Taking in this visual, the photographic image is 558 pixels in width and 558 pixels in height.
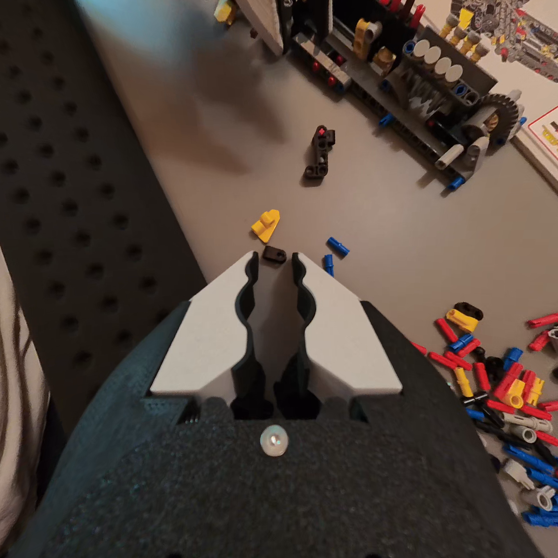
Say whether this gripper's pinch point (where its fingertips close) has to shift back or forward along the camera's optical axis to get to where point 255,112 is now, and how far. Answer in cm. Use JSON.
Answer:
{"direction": "forward", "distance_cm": 2.0}

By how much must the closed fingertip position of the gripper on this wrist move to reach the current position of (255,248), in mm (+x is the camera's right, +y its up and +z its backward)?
(-15, 5, -5)

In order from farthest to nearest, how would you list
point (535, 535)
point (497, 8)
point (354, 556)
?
point (497, 8), point (535, 535), point (354, 556)

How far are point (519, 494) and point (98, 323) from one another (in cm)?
25.8

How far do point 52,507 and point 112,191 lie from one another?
150mm

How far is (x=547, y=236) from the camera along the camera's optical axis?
0.16 meters

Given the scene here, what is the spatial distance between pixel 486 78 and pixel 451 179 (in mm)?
55

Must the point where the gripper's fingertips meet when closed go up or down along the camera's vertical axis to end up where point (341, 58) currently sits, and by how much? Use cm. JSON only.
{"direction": "up", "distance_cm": 14.3}

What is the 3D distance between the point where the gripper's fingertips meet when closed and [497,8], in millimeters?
250

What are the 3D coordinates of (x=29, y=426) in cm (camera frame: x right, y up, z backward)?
(-18.0, -10.6, -16.9)

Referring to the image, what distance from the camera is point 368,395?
2.46 inches

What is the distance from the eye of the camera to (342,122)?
17.0cm

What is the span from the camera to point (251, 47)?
0.18 m

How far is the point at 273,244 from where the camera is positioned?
0.16 meters

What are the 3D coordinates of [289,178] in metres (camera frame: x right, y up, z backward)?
(0.008, 0.071, -0.164)

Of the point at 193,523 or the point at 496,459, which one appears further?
the point at 496,459

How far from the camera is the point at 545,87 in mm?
168

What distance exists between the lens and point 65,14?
16.8 cm

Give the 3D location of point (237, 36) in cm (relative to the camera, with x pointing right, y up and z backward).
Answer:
(-3.2, 18.8, -18.1)

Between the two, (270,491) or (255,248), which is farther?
(255,248)

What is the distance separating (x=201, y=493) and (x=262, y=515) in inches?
0.46

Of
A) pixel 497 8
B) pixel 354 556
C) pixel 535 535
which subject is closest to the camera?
pixel 354 556

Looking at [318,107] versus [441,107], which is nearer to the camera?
[441,107]

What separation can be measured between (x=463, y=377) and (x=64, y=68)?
321 millimetres

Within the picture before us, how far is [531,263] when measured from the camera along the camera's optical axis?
0.15m

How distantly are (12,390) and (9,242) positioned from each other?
3.98 inches

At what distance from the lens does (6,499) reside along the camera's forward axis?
155 millimetres
